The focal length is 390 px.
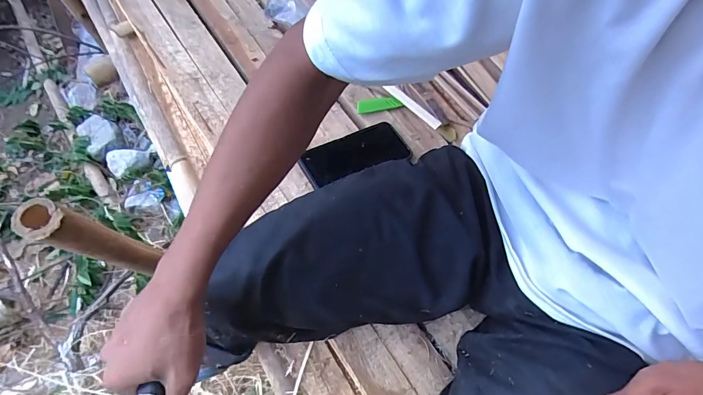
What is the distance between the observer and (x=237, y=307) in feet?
1.33

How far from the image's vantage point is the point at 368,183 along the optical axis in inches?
18.02

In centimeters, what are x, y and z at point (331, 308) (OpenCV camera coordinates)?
(-2.2, 12.2, 42.3)

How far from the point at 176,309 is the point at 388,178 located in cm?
26.4

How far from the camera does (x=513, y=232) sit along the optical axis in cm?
40.6

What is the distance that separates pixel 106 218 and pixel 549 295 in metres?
1.31

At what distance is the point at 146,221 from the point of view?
4.431 ft

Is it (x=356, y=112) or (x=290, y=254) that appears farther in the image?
(x=356, y=112)

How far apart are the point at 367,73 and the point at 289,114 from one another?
69mm

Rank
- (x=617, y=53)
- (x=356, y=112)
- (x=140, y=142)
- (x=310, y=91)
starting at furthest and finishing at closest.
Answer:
(x=140, y=142)
(x=356, y=112)
(x=310, y=91)
(x=617, y=53)

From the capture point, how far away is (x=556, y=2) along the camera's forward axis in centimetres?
20.2

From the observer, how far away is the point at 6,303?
1.12 metres

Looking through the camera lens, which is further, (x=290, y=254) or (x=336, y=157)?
(x=336, y=157)

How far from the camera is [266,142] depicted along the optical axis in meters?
0.31

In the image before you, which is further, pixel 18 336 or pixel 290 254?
pixel 18 336

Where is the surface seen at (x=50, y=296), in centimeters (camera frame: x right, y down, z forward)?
(-95.4, 31.3, 122.1)

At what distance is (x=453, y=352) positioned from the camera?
49.4 cm

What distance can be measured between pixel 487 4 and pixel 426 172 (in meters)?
0.26

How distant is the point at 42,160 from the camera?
144.9 centimetres

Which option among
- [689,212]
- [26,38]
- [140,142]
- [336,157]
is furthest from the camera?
[26,38]

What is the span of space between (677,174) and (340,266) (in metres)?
0.29

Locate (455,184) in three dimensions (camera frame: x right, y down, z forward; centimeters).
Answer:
(11.9, -1.5, 43.8)

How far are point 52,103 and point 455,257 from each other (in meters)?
1.77
